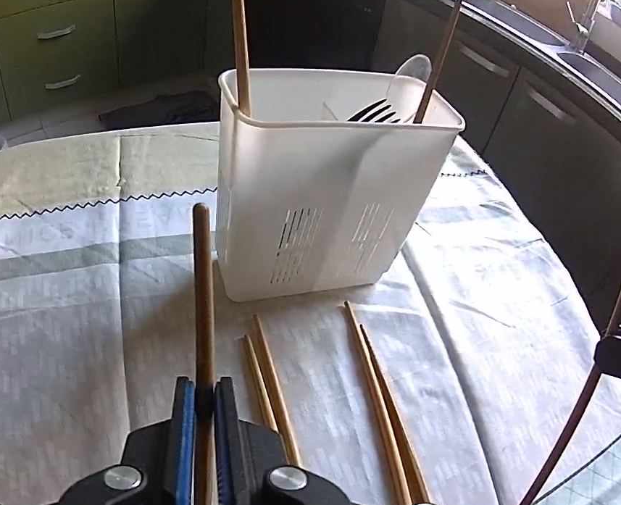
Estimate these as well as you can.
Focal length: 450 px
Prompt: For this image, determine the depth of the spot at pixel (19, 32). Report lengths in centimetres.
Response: Maybe 118.2 centimetres.

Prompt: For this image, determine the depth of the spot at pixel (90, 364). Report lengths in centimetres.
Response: Maybe 26.5 centimetres.

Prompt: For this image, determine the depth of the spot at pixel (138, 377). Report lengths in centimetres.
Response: Maybe 26.8 centimetres.

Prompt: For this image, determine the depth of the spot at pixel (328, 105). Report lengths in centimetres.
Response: Maybe 27.9 centimetres.

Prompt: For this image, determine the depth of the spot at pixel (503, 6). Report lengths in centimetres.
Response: Maybe 114.1 centimetres.

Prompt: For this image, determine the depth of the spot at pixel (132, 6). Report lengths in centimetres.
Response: Maybe 142.4 centimetres.

